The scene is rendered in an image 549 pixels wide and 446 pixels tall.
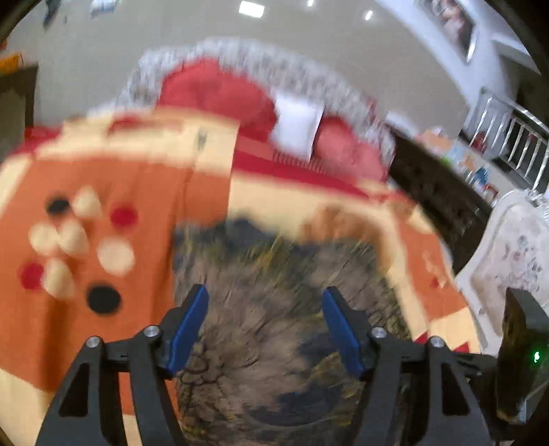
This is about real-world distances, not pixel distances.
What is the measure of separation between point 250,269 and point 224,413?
0.405 feet

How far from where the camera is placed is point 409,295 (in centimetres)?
27.5

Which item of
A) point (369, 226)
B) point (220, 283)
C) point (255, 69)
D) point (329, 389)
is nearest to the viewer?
point (329, 389)

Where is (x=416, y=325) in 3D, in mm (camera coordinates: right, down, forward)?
(213, 147, 239)

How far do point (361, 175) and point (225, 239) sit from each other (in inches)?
29.90

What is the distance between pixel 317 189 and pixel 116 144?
305 millimetres

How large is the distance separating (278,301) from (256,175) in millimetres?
182

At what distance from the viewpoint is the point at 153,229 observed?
0.609 feet

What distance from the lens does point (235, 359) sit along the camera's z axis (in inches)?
4.79

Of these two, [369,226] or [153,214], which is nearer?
[153,214]

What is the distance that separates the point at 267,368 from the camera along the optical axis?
0.123 meters

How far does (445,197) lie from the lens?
87.2 cm

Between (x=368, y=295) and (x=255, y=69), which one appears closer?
(x=368, y=295)

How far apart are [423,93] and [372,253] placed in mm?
1712

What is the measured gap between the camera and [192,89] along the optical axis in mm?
546

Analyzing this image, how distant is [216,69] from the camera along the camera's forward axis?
582 mm

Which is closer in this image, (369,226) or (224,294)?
(224,294)

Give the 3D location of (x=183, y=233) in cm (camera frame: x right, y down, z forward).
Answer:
(-7.8, 0.8, 17.4)

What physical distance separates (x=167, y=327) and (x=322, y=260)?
18.2cm

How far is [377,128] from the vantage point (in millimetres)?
981

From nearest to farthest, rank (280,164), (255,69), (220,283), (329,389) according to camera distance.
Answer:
(329,389), (220,283), (280,164), (255,69)

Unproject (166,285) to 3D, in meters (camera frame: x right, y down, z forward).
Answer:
(-0.093, 0.054, 0.164)

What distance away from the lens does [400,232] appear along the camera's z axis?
0.373 m
